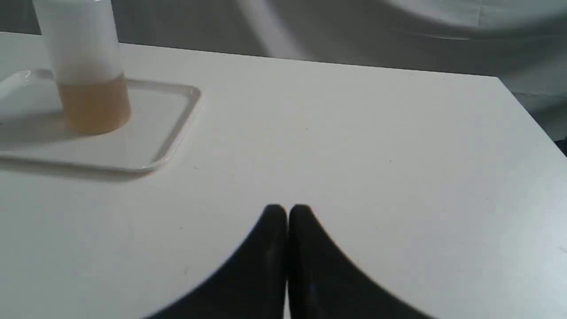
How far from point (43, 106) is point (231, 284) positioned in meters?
0.529

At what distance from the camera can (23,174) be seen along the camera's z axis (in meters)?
0.395

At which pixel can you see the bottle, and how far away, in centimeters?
[91,84], 42.9 centimeters

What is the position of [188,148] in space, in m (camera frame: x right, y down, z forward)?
(-0.110, -0.002, 0.455)

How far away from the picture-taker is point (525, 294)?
0.334m

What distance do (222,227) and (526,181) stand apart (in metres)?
0.365

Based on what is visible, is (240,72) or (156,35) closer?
(240,72)

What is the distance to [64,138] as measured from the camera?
1.484 feet

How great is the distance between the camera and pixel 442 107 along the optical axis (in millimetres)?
619

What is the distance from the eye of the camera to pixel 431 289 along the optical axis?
0.327m

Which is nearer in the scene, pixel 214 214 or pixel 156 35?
pixel 214 214

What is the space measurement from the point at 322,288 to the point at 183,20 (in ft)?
2.822

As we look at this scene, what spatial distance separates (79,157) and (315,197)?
253 millimetres

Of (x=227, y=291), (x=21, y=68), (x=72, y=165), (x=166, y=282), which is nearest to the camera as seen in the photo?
(x=227, y=291)

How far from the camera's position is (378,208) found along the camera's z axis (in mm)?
404

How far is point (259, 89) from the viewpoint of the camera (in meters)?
0.600

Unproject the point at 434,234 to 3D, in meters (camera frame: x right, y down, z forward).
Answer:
(0.145, 0.081, 0.382)

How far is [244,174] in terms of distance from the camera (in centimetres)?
42.7
